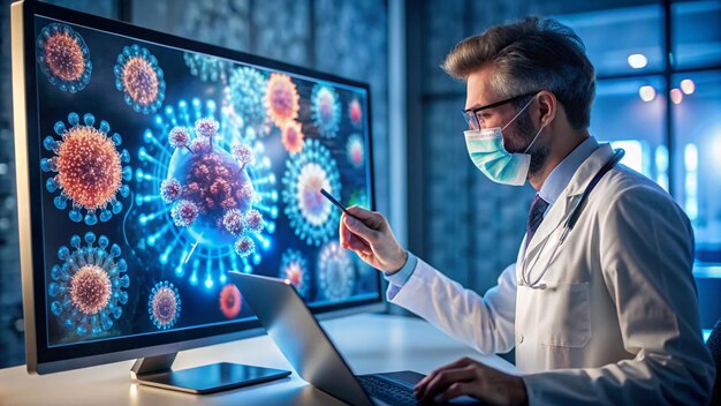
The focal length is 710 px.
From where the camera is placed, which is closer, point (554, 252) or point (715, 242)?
point (554, 252)

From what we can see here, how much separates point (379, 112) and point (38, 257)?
8.65 ft

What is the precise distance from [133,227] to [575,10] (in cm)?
275

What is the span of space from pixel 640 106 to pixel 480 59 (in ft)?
6.59

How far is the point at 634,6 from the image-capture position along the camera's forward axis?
3342mm

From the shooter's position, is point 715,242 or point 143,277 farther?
point 715,242

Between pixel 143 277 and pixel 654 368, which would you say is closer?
pixel 654 368

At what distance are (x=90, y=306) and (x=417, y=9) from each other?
113 inches

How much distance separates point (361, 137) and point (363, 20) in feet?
5.83

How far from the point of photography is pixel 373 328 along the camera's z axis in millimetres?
2266

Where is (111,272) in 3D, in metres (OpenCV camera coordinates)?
(-0.46, 0.13, 1.29)

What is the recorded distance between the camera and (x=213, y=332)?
1471mm

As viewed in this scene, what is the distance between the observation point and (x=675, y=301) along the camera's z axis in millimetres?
1156

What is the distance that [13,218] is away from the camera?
2.13 metres

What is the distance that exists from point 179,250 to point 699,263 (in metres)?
2.63

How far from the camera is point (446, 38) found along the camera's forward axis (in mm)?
3682

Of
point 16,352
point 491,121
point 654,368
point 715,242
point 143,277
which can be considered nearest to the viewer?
point 654,368

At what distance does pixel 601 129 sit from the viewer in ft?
11.2

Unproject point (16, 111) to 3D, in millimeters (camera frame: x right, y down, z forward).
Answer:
(-576, -153, 1187)

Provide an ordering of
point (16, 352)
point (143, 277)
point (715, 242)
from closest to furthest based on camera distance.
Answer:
point (143, 277)
point (16, 352)
point (715, 242)

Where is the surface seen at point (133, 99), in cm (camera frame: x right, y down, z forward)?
(-43, -20, 135)

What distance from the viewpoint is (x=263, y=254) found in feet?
5.21

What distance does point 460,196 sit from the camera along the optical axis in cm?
366
